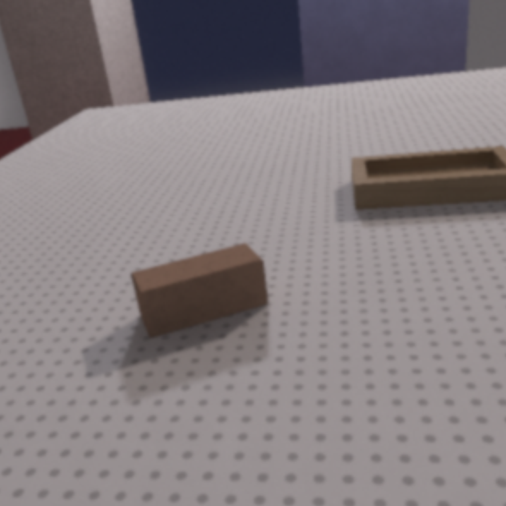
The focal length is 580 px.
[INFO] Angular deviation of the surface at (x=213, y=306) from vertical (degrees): 0
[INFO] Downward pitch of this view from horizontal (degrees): 25
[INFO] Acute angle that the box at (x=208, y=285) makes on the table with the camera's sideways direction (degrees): 21
